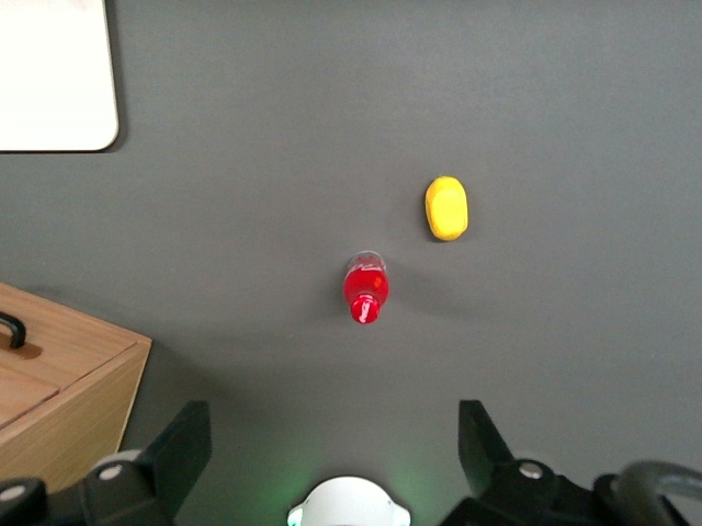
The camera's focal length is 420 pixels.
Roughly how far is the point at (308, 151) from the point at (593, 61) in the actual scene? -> Best guess: 0.379 m.
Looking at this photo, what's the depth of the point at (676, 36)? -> Its depth is about 0.520 m.
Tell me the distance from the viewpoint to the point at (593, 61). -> The camera is 0.527 m from the point at (593, 61).
